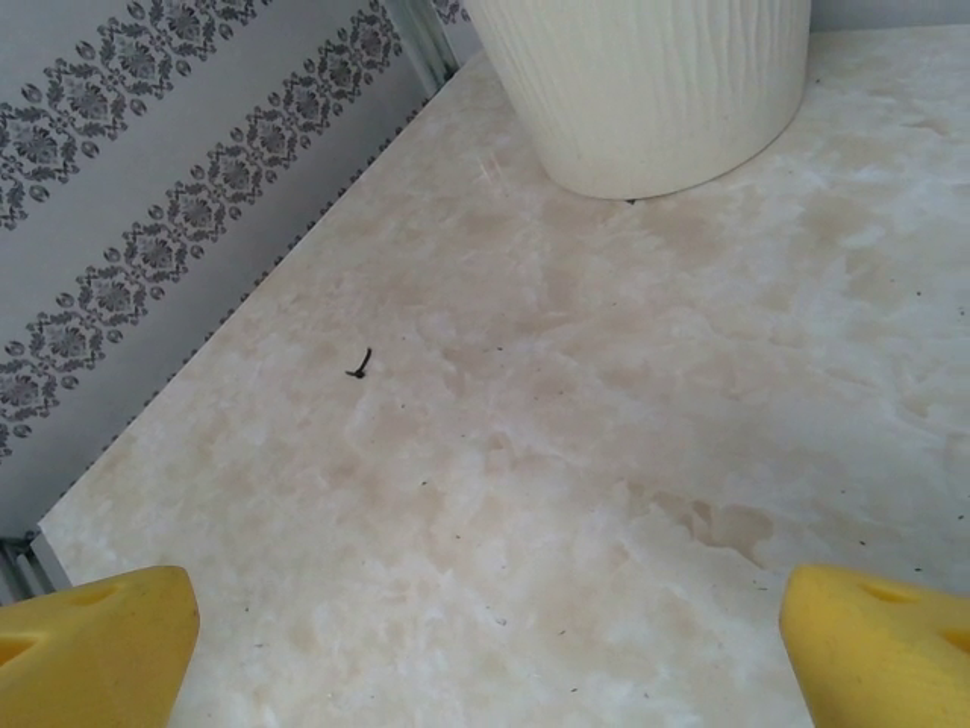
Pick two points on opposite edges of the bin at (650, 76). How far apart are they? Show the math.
Real size ≈ 21.1 cm
Edges: (511, 100), (799, 100)
Size in pixels = 799 − 511 = 288 px
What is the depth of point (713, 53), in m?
0.368
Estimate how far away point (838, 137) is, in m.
0.417
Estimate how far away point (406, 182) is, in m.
0.621
